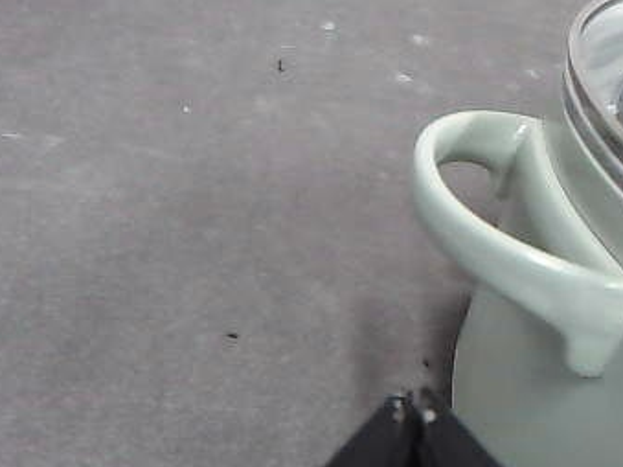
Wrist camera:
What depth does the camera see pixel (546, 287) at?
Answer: 16.5 cm
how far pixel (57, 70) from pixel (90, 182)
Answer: 11.1 cm
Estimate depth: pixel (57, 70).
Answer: 46.8 cm
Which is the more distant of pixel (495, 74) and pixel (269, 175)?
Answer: pixel (495, 74)
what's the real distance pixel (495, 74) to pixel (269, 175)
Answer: 22.1 cm
